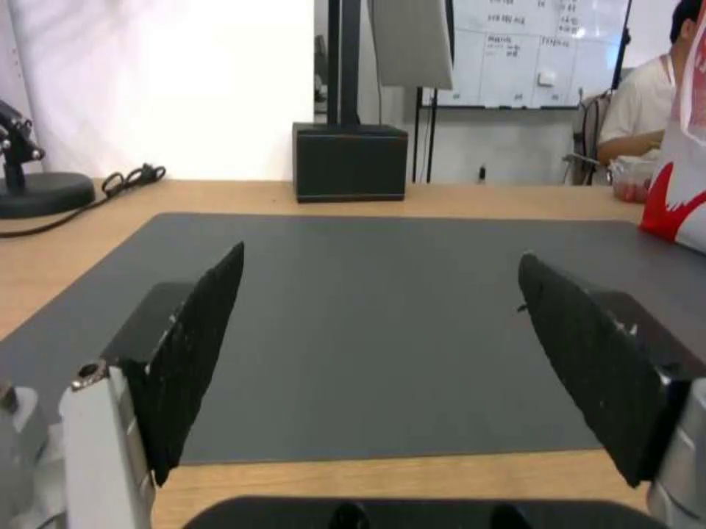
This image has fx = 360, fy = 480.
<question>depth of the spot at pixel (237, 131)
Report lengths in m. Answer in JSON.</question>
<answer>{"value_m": 0.721}</answer>
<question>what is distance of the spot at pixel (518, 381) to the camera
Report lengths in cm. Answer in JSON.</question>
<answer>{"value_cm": 27.4}</answer>
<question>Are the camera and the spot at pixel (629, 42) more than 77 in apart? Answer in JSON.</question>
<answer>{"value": true}</answer>
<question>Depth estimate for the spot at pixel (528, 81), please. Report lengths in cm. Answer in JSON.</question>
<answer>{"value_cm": 270.9}</answer>
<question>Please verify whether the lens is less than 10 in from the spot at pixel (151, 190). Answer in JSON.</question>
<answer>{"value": false}</answer>
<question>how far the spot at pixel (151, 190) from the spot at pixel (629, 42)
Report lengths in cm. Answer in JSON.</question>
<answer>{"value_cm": 350.7}</answer>
